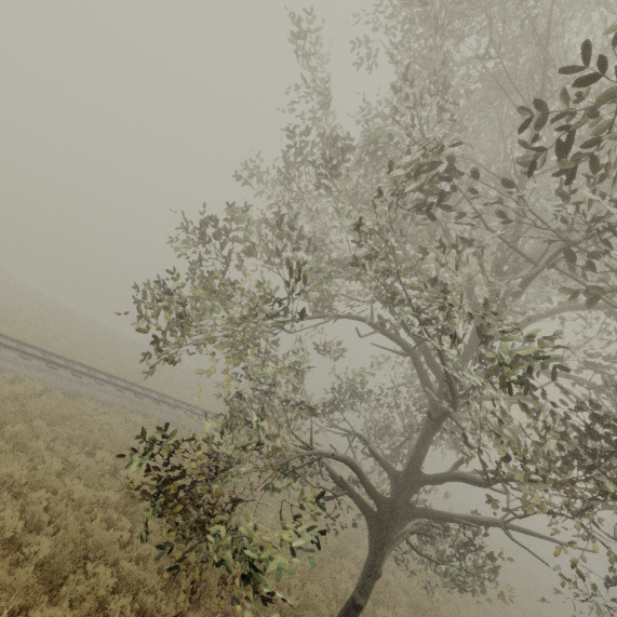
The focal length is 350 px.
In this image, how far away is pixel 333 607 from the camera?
30.7 ft

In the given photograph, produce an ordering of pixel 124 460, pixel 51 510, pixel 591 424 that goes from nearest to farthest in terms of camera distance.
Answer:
pixel 591 424 → pixel 51 510 → pixel 124 460

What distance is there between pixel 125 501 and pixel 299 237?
8.82 meters

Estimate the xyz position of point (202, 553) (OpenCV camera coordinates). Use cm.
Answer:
(-276, 640, 869)

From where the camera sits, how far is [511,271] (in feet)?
29.5

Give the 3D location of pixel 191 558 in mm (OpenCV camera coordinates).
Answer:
(-2690, 5760, 7678)

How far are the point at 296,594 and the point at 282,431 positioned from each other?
4010 mm

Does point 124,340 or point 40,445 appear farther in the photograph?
point 124,340

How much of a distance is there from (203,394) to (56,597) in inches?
1104

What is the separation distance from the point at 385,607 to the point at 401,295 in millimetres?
9972

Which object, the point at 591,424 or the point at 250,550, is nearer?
the point at 250,550

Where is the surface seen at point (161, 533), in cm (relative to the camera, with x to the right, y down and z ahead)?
(-396, 607, 899)

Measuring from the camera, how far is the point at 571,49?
6110mm

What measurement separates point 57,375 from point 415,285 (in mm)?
15801

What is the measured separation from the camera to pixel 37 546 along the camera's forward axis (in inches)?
233

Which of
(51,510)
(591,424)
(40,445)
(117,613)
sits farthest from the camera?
(40,445)

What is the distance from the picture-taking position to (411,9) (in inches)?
290

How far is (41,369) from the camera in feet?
46.8

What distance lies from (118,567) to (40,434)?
5.31m

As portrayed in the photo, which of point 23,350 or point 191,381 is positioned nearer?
point 23,350

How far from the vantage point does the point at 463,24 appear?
7.99 meters

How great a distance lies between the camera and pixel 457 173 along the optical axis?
4.97 metres
